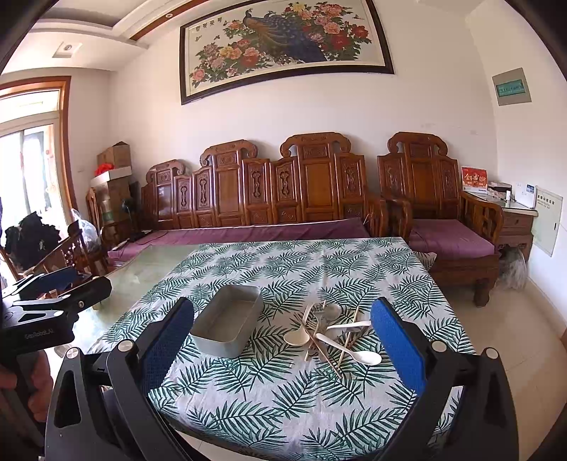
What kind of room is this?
Lounge
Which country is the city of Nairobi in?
Nairobi is in Kenya.
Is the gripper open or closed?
It's wide open
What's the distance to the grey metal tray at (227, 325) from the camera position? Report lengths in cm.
51.1 centimeters.
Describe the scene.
A gripper with blue pads reaches toward a table covered with a leaf-patterned cloth, which holds a grey tray and a pile of spoons and other utensils. Behind it are a carved wooden sofa and armchair with purple cushions. A large framed picture of a peacock and flowers hangs on the white wall.
